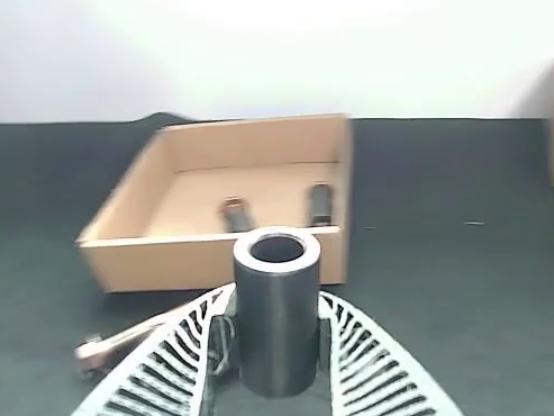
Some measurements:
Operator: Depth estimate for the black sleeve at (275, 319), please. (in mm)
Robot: 115
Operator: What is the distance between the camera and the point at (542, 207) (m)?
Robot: 0.344
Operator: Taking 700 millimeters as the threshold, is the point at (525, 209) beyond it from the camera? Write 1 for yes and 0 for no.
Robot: 0
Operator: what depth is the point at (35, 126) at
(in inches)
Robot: 23.9
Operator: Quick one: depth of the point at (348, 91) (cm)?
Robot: 48.1
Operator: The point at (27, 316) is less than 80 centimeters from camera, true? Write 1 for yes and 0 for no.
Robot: 1
